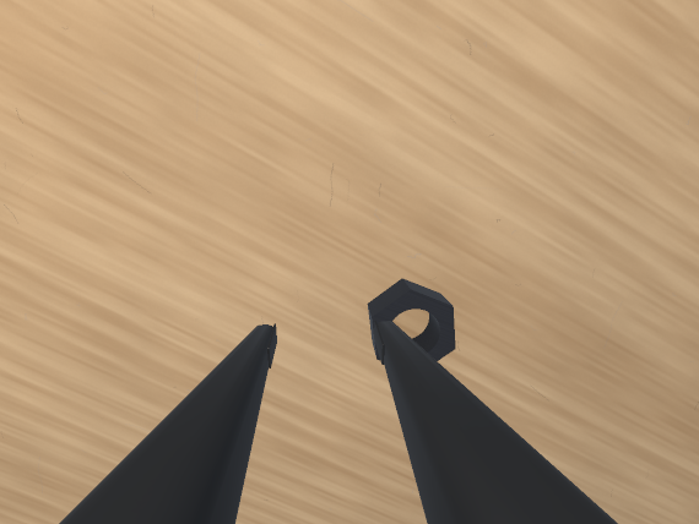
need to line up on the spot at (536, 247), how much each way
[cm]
10.7 cm to the right and 1.8 cm up, then it's aligned.
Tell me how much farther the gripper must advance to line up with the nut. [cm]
Approximately 3.7 cm.
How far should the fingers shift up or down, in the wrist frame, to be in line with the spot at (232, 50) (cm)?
10.5 cm up.
